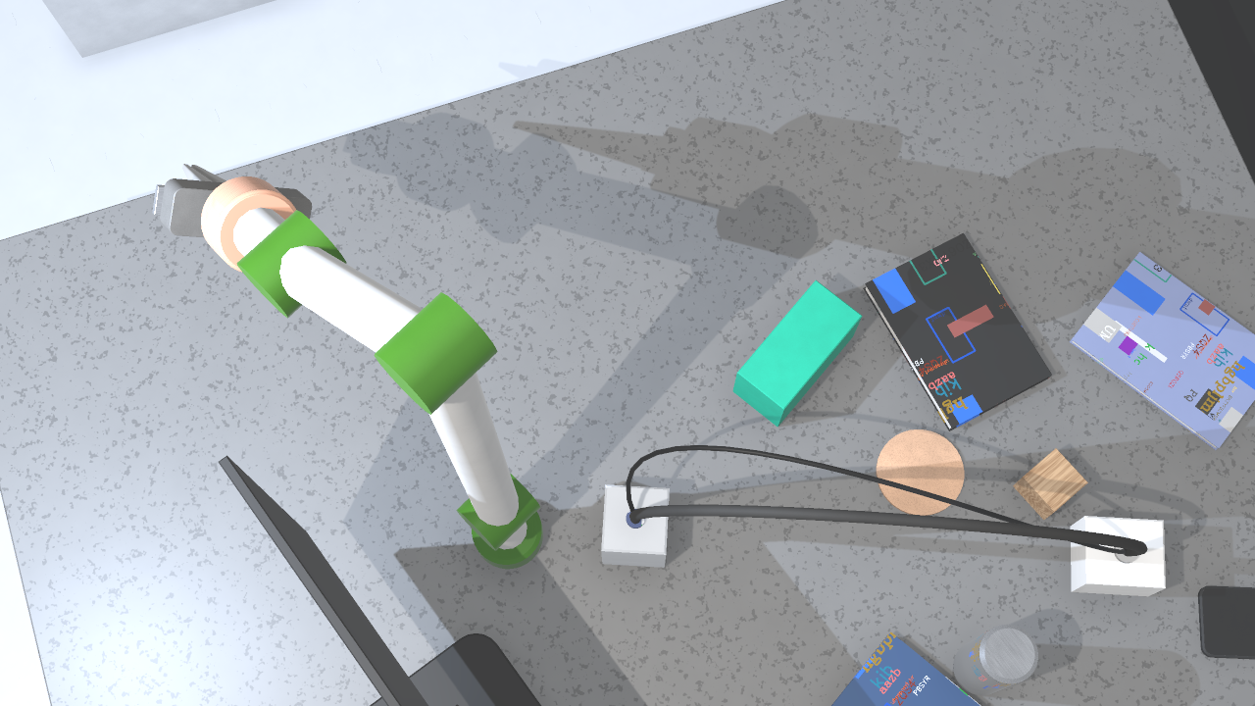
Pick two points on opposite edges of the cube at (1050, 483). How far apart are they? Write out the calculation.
Physical size ~ 5.4 cm
Edge pixels: (1028, 502), (1071, 466)
Size in pixels = sqrt((1071 - 1028)**2 + (502 - 466)**2) = 56 px
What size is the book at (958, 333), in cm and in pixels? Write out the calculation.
Physical size ~ 17.3 cm
Edge pixels: (913, 259), (1000, 403)
Size in pixels = sqrt((1000 - 913)**2 + (403 - 259)**2) = 168 px
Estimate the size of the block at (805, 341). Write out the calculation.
Physical size ~ 13.7 cm
Edge pixels: (752, 406), (840, 300)
Size in pixels = sqrt((840 - 752)**2 + (406 - 300)**2) = 138 px
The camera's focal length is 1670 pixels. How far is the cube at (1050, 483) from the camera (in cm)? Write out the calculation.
Depth = focal length * physical size / size in pixels = 1670 * 5.4 / 56 = 161.0 cm
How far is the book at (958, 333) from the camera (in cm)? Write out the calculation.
Depth = focal length * physical size / size in pixels = 1670 * 17.3 / 168 = 172.0 cm
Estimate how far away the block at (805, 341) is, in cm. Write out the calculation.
Depth = focal length * physical size / size in pixels = 1670 * 13.7 / 138 = 165.8 cm
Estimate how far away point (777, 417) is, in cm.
166.2
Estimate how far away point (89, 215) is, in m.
1.757
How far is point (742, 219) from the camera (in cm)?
175.6
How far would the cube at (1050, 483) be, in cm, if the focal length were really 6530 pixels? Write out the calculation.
Depth = focal length * physical size / size in pixels = 6530 * 5.4 / 56 = 629.7 cm
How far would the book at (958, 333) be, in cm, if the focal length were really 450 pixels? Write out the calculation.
Depth = focal length * physical size / size in pixels = 450 * 17.3 / 168 = 46.3 cm
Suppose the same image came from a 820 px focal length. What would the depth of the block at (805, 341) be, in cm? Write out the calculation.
Depth = focal length * physical size / size in pixels = 820 * 13.7 / 138 = 81.4 cm
